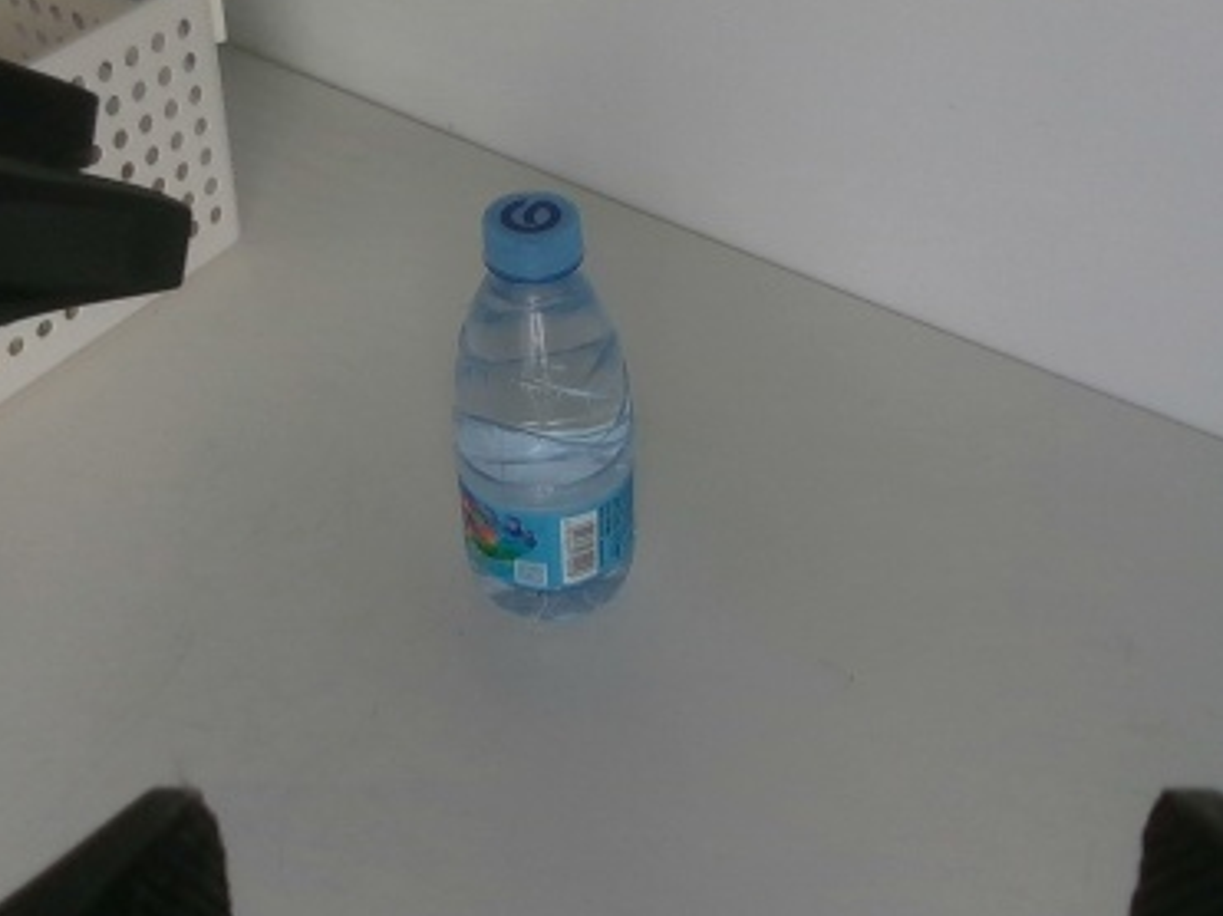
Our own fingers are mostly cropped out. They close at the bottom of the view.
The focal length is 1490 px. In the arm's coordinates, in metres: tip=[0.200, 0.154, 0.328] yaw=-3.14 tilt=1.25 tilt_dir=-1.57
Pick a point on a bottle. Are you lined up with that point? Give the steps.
Bottle: at (552, 410)
Going straight down, the gripper lands: below the image
Gap right in the image ≈ -0.025 m
Gap up in the image ≈ 0.319 m
Image right, in the arm's axes = (cos(yaw), sin(yaw)) = (cos(-3.14), sin(-3.14)) = (-1.000, -0.002)
Image up, in the arm's axes = (-sin(yaw), cos(yaw)) = (0.002, -1.000)
Move = gap right × image right + gap up × image up = -0.025 × (-1.000, -0.002) + 0.319 × (0.002, -1.000) = (0.026, -0.319) m
New position = tip + move = (0.200, 0.154) + (0.026, -0.319) = (0.226, -0.165) m
Distance to move = √(0.026² + (-0.319)²) = 0.320 m
Lined up (within 0.02 m)? 0.320 ≥ 0.02, so no
